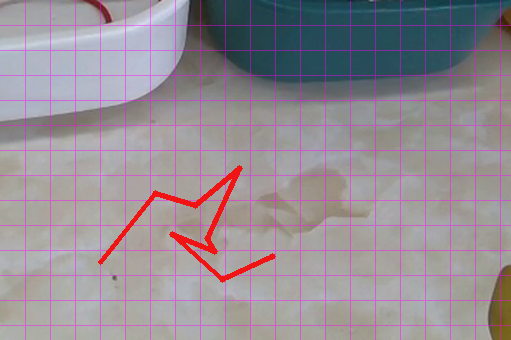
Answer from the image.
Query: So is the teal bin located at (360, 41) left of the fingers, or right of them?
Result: Right.
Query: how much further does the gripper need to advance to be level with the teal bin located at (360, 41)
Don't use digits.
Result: Sixteen centimetres.
